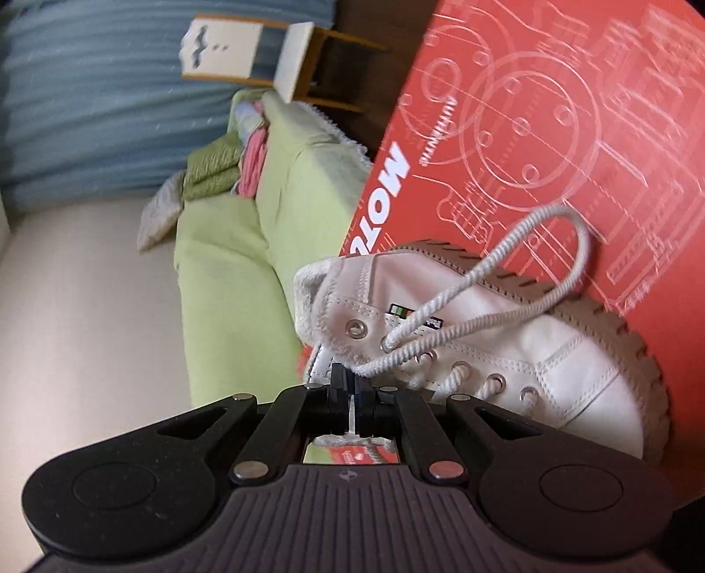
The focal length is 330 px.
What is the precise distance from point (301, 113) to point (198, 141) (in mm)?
969

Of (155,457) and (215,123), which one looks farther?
(215,123)

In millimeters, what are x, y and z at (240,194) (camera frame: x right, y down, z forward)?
(-628, -601, 1753)

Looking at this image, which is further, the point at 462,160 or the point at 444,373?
the point at 462,160

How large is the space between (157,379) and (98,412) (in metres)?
0.345

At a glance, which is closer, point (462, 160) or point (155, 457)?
point (155, 457)

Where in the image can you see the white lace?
(507, 282)

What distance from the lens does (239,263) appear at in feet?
4.760

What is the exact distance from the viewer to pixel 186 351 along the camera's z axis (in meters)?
1.167

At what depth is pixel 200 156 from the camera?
166.8cm

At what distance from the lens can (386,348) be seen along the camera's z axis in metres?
0.131

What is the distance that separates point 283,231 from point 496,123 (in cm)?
126.2

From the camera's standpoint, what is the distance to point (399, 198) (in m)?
0.296

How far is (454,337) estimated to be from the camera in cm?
13.0

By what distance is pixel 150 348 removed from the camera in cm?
138.7

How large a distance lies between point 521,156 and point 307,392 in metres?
0.193

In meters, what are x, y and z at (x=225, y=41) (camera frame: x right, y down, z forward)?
(-0.626, -1.303, 1.195)

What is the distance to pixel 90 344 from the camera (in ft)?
4.132
